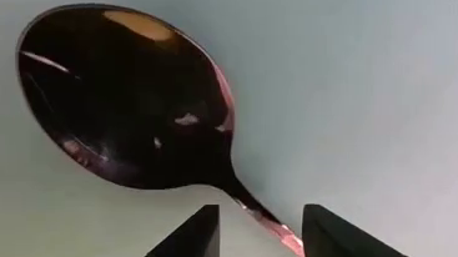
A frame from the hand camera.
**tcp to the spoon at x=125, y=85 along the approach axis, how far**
8 millimeters

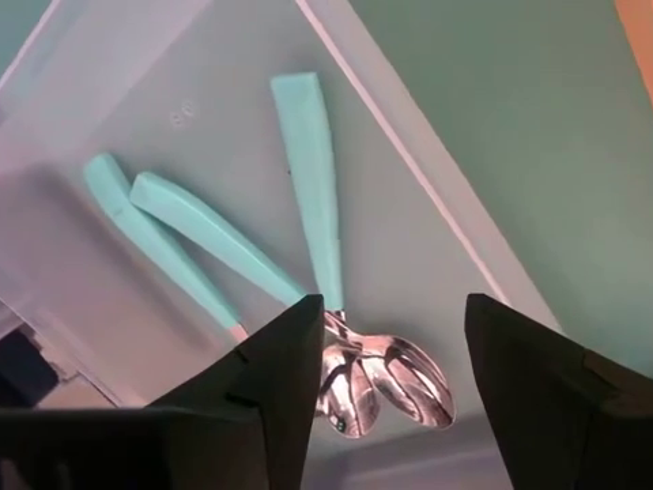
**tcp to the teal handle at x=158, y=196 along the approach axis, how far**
105 millimeters

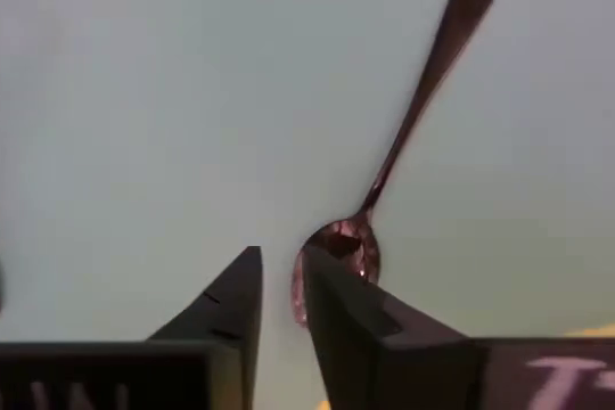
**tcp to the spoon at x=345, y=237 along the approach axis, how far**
70 millimeters

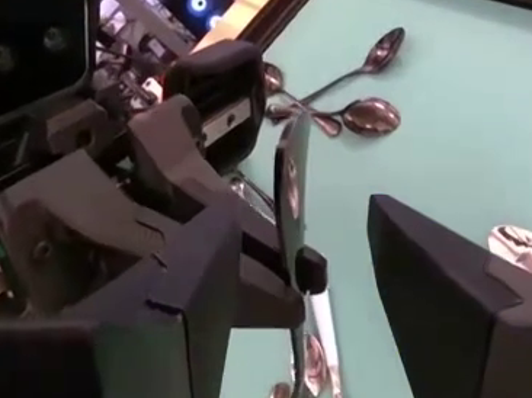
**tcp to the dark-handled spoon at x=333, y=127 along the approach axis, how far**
349 millimeters

